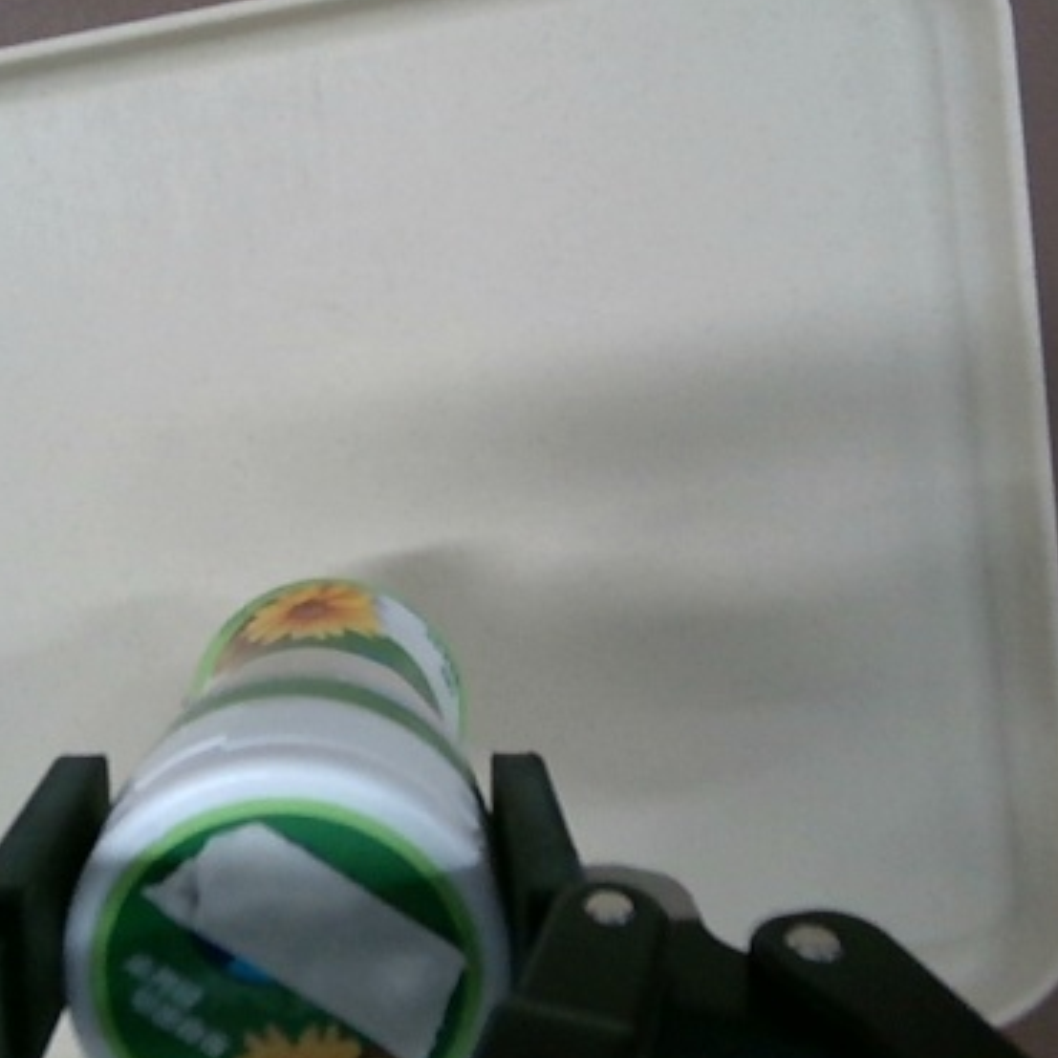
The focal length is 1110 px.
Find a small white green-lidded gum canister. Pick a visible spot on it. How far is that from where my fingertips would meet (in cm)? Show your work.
Where the fingertips would meet: pixel (302, 794), depth: about 15.5 cm
Small white green-lidded gum canister: pixel (285, 936), depth: about 12.7 cm
Forward = object depth - fingertip depth = 12.7 - 15.5 = -2.8 cm
Right of the fingertips: about 0.0 cm
Down from the fingertips: about 0.7 cm
Straight-line distance = sqrt(forward^2 + right^2 + down^2) = sqrt((-2.8)^2 + 0.0^2 + 0.7^2) = 2.9 cm
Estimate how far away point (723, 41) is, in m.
0.248
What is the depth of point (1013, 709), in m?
0.266
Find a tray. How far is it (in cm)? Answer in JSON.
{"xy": [566, 291], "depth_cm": 25.8}
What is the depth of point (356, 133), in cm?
25.5
